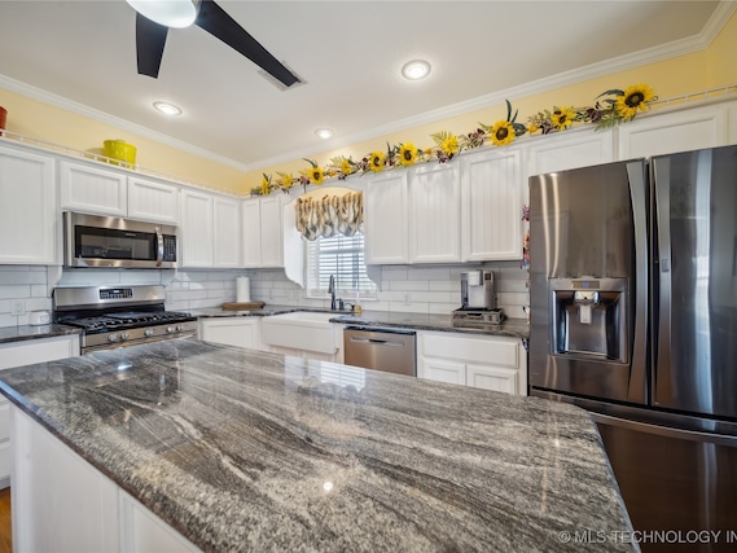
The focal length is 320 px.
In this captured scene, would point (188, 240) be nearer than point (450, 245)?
No

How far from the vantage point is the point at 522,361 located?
1924mm

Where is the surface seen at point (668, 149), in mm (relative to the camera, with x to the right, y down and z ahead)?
(1762, -743, 1793)

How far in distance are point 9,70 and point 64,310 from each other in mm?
1755

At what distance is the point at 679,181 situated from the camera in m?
1.33

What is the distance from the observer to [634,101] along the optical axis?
6.11ft

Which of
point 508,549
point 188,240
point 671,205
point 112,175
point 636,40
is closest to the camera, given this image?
point 508,549

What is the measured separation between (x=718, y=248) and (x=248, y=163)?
4.40 metres

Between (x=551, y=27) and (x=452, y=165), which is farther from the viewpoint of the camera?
(x=452, y=165)

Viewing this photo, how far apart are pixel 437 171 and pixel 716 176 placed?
5.40 ft

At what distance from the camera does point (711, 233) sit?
4.15 feet

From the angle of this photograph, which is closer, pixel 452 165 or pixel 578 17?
pixel 578 17

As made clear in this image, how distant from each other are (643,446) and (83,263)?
3.71 m

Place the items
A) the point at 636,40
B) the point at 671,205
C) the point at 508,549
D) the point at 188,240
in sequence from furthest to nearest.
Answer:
the point at 188,240
the point at 636,40
the point at 671,205
the point at 508,549

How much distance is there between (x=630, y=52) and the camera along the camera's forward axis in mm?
2105

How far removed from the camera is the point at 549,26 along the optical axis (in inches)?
74.2

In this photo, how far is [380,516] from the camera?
0.47 metres

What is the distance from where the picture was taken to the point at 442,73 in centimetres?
233

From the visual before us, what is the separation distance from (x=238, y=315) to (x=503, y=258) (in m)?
2.50

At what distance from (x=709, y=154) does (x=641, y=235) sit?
39cm

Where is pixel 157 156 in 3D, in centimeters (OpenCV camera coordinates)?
(-217, -124, 337)

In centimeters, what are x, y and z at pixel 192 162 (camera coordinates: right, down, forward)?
(-198, -129, 368)

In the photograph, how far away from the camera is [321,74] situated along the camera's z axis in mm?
2346
